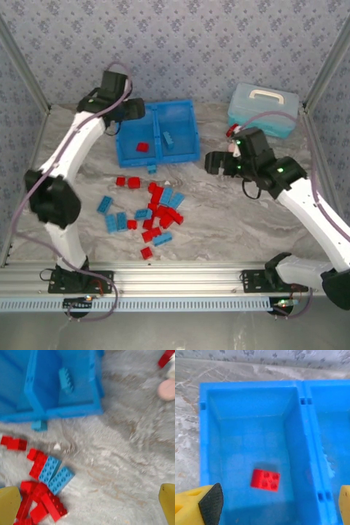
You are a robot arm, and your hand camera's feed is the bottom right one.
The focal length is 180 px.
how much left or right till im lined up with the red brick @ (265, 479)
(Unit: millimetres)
23 mm to the left

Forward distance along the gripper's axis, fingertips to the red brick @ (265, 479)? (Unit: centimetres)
17.0 cm

